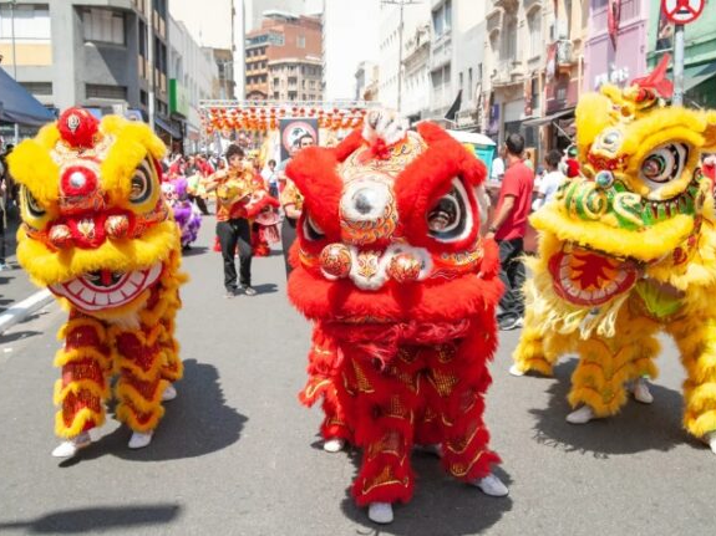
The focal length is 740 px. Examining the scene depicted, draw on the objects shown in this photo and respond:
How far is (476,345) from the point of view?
3.53 m

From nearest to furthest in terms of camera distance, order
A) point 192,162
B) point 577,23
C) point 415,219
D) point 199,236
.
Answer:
point 415,219
point 199,236
point 577,23
point 192,162

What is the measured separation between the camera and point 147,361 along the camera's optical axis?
4547mm

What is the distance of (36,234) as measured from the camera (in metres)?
4.13

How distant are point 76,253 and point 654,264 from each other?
324cm

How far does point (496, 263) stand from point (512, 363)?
321cm

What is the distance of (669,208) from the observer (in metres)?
4.18

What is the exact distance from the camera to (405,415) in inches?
139

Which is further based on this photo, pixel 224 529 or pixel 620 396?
pixel 620 396

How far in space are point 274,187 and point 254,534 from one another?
1777 centimetres

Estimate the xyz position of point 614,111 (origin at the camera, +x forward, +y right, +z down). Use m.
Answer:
(4.38, 1.52, -0.93)

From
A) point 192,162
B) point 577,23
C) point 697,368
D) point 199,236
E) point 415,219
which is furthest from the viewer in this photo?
point 192,162

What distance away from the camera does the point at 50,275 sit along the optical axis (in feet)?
13.1

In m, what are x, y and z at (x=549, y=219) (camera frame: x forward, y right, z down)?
(4.38, 1.14, -0.29)

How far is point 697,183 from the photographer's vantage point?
14.0 ft

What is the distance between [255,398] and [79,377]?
1506 millimetres

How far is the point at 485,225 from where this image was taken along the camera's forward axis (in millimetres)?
3584

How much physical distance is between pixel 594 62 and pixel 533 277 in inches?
747

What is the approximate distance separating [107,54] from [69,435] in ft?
106

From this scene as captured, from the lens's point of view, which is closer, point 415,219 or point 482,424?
point 415,219

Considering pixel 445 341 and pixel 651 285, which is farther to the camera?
pixel 651 285

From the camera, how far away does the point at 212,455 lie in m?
4.45

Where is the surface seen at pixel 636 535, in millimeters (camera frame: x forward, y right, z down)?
(3501, 1323, 1270)
